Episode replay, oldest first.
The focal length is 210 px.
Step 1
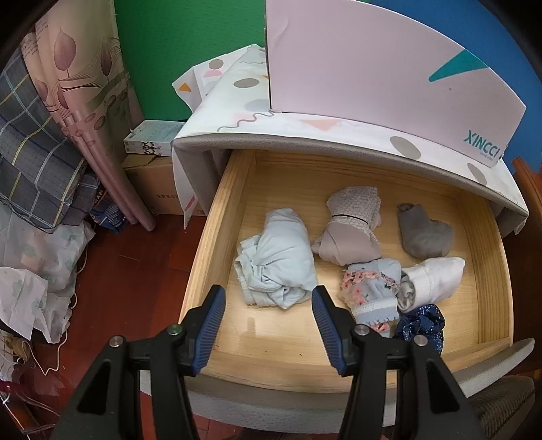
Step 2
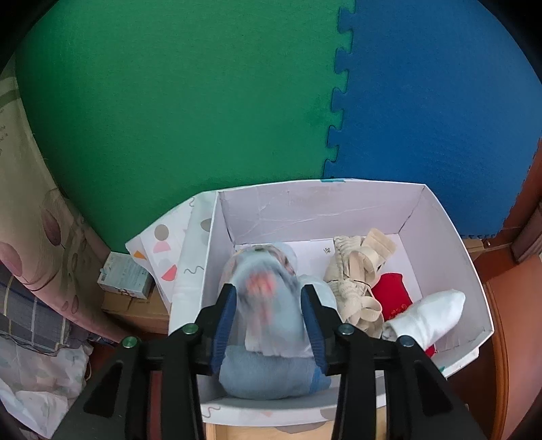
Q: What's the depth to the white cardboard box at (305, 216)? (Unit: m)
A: approx. 0.284 m
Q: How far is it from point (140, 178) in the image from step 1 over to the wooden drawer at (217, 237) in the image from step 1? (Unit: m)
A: approx. 0.501 m
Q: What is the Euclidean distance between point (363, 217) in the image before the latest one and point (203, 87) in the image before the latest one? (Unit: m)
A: approx. 0.386 m
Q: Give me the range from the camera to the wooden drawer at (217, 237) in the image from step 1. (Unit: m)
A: approx. 0.193 m
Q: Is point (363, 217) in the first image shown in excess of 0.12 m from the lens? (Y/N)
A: Y
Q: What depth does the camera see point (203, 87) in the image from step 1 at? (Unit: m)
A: approx. 0.332 m
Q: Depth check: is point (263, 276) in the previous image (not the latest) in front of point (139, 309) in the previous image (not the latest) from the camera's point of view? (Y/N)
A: Y
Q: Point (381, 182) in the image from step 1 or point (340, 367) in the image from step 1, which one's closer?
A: point (340, 367) in the image from step 1
